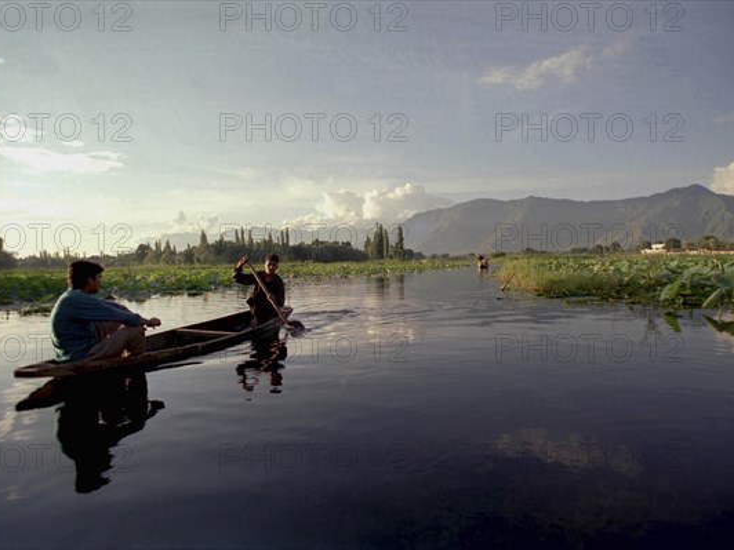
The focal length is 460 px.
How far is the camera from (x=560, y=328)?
40.9 feet

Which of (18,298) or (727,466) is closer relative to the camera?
(727,466)

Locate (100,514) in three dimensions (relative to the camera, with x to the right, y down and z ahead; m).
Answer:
(-2.11, 1.90, 3.60)

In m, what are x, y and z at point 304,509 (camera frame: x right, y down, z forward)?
(-0.51, 1.88, 3.70)

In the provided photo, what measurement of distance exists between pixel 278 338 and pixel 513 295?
1363cm

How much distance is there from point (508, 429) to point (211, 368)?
5694mm

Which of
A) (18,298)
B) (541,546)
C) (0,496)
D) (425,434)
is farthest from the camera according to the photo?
(18,298)

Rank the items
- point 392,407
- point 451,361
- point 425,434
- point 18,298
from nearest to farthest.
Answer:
point 425,434, point 392,407, point 451,361, point 18,298

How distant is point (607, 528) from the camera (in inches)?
135

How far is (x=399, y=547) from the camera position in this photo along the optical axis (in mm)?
3226

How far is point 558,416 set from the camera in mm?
5863

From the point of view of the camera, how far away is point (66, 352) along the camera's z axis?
6.39 meters

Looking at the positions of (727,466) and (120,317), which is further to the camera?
(120,317)

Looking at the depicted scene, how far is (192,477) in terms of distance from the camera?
14.0 feet

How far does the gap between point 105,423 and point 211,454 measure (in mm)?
1896

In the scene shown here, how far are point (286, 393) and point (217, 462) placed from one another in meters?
2.43

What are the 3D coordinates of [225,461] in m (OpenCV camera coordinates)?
(-1.42, 1.88, 4.61)

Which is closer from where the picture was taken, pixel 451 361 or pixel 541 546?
pixel 541 546

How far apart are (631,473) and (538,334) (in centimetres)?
768

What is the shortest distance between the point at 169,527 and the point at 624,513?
349 cm

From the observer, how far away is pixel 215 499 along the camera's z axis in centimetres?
384

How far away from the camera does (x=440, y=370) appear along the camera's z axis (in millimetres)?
8436

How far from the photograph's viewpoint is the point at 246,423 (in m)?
5.70
